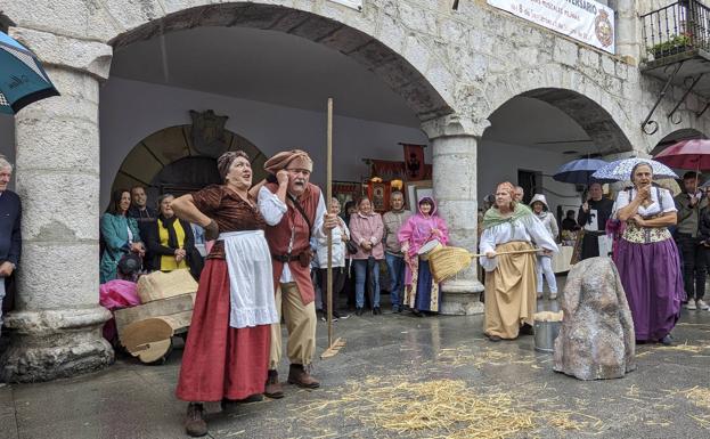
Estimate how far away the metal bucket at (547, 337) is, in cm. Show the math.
Opposite edges: (547, 321), (547, 352)
Actual span: about 26.7 cm
Span in pixels = 352 - 321 = 31 px
Focal length: about 550 px
Depth = focal length * actual span / span in pixels = 550 * 26.7 / 31 = 473.7 cm
